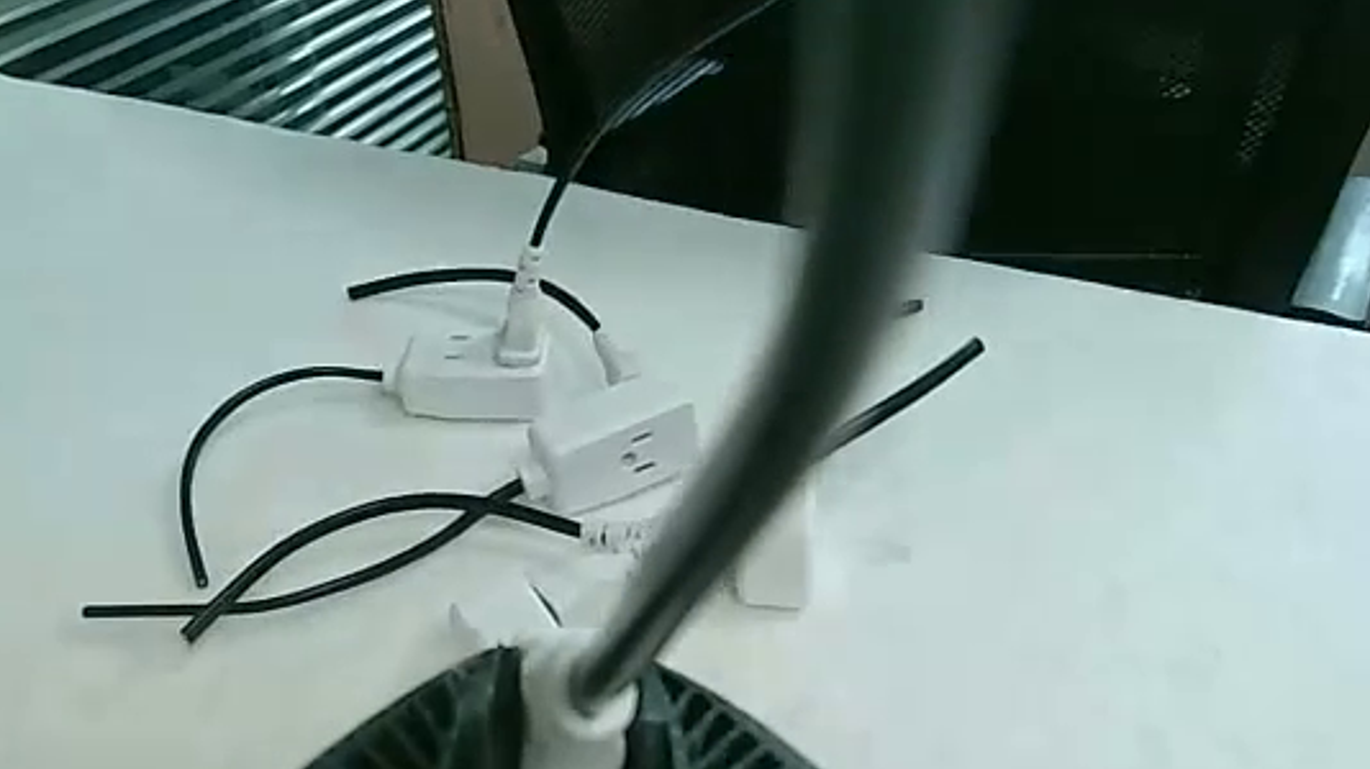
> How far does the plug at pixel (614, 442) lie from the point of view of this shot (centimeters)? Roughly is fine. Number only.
34
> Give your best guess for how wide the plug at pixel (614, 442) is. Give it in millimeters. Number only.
33
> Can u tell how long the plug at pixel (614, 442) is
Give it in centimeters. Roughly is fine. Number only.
5
